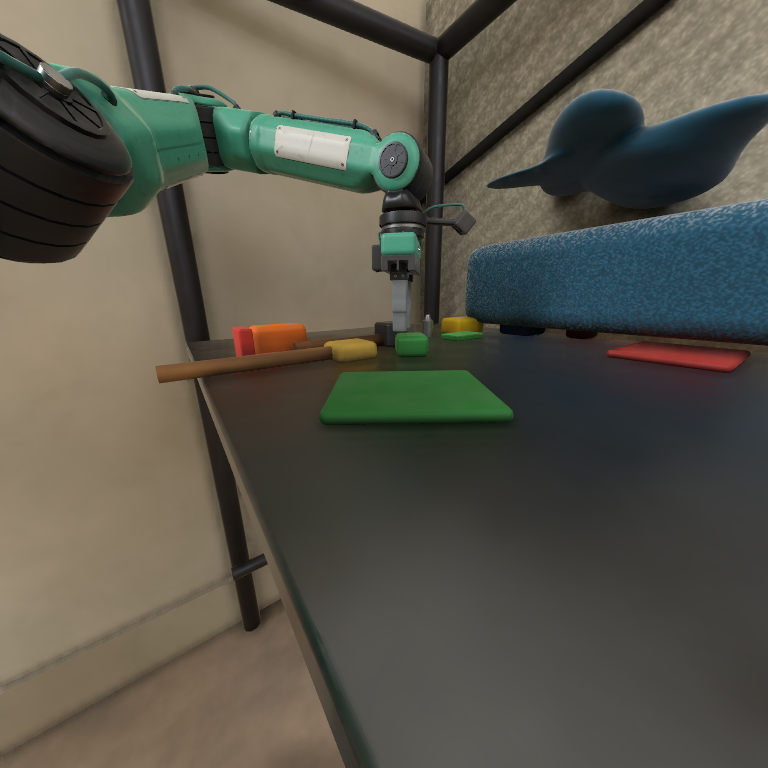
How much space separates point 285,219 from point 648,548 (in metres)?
0.98

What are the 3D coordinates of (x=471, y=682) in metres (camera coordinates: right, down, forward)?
(0.022, 0.077, 0.077)

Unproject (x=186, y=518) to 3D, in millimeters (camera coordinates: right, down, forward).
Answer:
(-578, 393, 874)

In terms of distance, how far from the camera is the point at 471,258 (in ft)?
2.30

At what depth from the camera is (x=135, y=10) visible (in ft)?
1.81

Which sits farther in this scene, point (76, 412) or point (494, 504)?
point (76, 412)

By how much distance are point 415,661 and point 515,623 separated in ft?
0.11

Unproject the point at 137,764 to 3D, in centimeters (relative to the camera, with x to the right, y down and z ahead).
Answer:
(-59.1, 91.3, 71.7)

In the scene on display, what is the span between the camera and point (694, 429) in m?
0.21

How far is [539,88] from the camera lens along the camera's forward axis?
0.72 meters

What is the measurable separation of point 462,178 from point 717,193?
2.028 ft

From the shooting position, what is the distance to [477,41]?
2.708 feet

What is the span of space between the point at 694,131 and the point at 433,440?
0.53 metres

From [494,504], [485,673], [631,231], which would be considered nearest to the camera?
[485,673]

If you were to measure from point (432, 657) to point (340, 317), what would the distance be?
98.9 centimetres

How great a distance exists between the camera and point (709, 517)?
0.13m

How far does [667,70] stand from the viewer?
0.55 metres

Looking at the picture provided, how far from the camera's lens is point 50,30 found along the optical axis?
0.55 meters

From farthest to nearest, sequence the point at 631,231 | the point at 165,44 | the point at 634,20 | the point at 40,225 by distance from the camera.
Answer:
the point at 165,44
the point at 634,20
the point at 631,231
the point at 40,225

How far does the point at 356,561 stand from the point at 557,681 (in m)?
0.07

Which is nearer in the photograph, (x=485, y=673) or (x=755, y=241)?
(x=485, y=673)

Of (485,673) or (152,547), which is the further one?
(152,547)

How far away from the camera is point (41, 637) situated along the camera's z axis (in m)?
0.74
